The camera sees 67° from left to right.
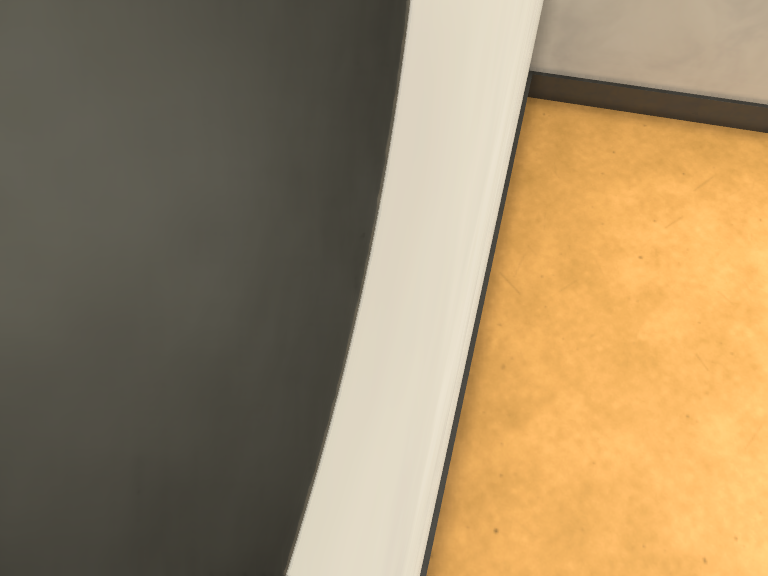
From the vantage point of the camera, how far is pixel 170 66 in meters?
0.173

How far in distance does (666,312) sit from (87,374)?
1.449m

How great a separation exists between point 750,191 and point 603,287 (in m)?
0.495

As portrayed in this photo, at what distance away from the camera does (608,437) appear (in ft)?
4.208

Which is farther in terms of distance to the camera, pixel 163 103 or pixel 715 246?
pixel 715 246

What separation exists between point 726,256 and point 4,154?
1.621 metres

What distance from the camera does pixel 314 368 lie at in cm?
41.0

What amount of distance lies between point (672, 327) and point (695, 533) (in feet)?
1.491

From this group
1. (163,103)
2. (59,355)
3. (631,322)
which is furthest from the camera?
(631,322)

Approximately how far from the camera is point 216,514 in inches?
11.22

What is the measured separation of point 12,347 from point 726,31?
1645 mm

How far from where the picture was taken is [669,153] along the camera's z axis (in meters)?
1.583

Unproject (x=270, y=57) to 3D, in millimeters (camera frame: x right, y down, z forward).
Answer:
(-47, -95, 237)

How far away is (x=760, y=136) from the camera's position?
1.586 meters

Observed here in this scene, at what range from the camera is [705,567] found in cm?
116.5

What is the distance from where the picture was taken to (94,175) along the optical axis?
151mm

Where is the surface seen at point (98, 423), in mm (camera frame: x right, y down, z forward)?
(-86, 41, 175)

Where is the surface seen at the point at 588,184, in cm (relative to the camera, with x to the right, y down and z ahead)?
(55.2, -27.9, 155.9)

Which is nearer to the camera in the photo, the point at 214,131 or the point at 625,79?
the point at 214,131

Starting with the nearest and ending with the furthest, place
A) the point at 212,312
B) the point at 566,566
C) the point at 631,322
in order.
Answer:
the point at 212,312 < the point at 566,566 < the point at 631,322

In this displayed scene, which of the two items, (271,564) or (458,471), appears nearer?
(271,564)

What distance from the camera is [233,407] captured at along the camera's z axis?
0.910 feet

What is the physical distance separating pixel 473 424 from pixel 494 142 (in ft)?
4.123
